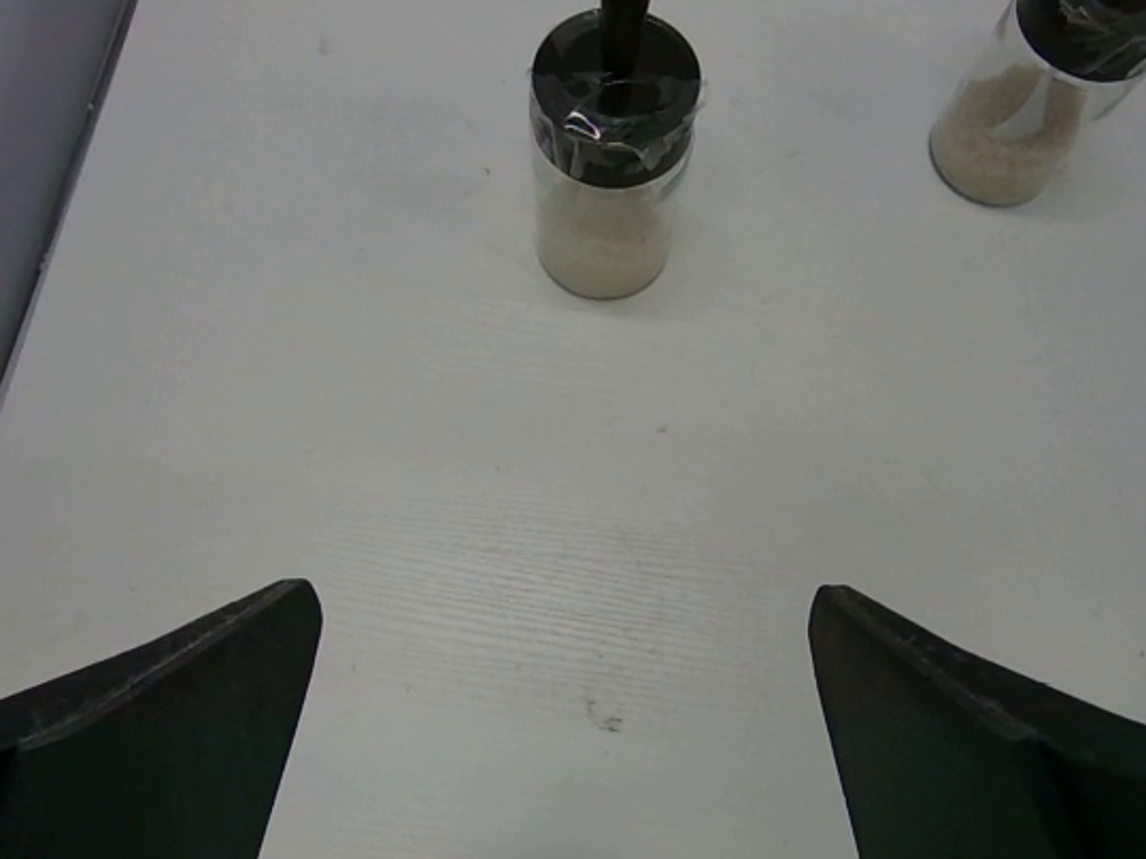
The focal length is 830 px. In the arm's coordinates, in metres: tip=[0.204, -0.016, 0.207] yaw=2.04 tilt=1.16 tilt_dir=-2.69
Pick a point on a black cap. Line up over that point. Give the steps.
Black cap: pixel (1102, 32)
Where the gripper would land: (557, 680)
Gap right in the picture ≈ 0.203 m
Gap up in the picture ≈ 0.234 m
Picture right, in the arm's axes = (cos(yaw), sin(yaw)) = (cos(2.04), sin(2.04)) = (-0.452, 0.892)
Picture up, in the arm's axes = (-sin(yaw), cos(yaw)) = (-0.892, -0.452)
Move = gap right × picture right + gap up × picture up = 0.203 × (-0.452, 0.892) + 0.234 × (-0.892, -0.452) = (-0.300, 0.075) m
Goal = tip + move = (0.204, -0.016) + (-0.300, 0.075) = (-0.096, 0.059) m
Length of the move = √((-0.300)² + 0.075²) = 0.309 m
Lined up before the move (within 0.02 m)? 0.309 ≥ 0.02, so no
